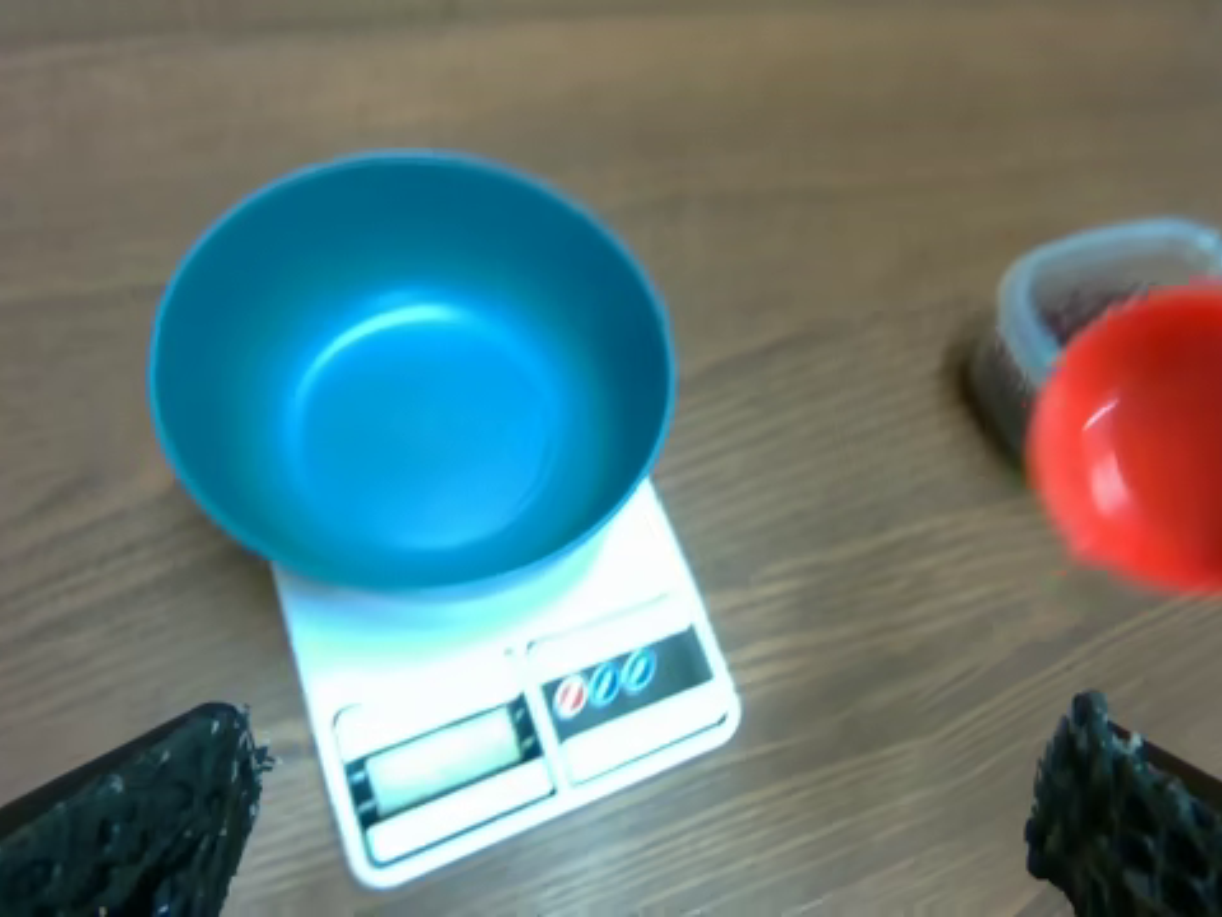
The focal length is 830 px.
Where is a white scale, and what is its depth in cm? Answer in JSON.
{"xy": [497, 711], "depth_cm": 30.7}
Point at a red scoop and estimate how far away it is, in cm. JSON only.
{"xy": [1215, 421], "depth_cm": 18.7}
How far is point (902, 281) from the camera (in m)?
0.478
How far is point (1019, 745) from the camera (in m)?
0.369
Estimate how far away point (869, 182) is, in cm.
50.8
